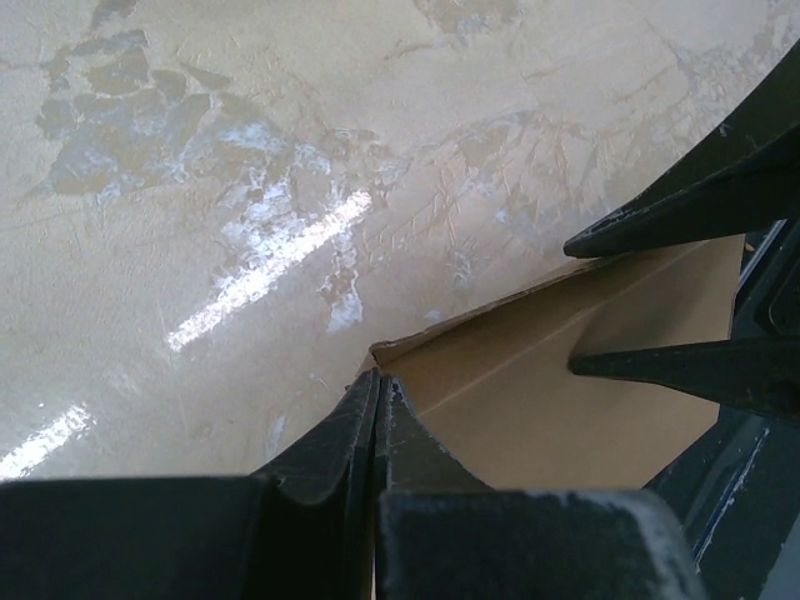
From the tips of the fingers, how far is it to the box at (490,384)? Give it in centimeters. 3.9 cm
